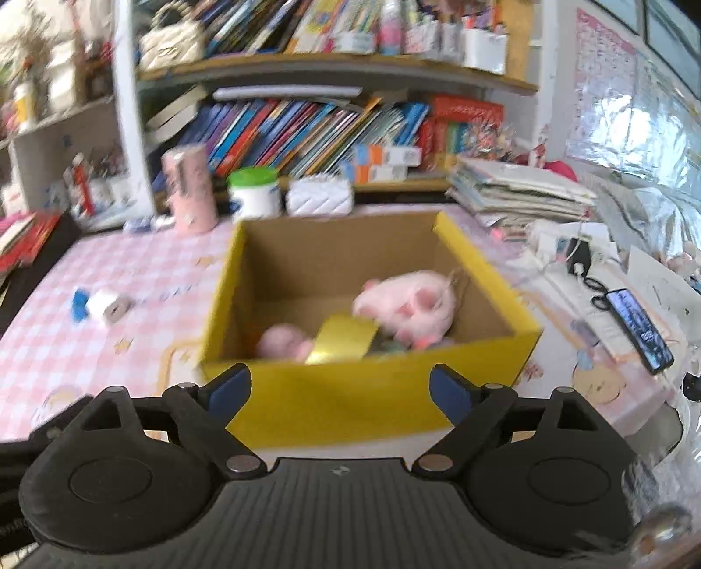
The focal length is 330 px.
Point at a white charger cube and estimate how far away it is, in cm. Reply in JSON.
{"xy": [106, 304], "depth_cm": 37.6}
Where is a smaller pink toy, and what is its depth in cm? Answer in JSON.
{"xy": [284, 340], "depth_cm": 29.3}
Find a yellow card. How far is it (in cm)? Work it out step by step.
Pixel: (342, 344)
Edges: (314, 340), (374, 336)
Size in pixels = sqrt((374 - 314)**2 + (340 - 336)**2) = 60 px
Real size ~ 5.0 cm
Depth = focal length * real size / size in pixels = 330 * 5.0 / 60 = 27.5 cm
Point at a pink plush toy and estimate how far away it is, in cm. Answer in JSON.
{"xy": [407, 301], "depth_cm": 33.5}
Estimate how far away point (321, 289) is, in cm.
43.0
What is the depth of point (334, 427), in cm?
24.3
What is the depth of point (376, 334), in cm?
27.1
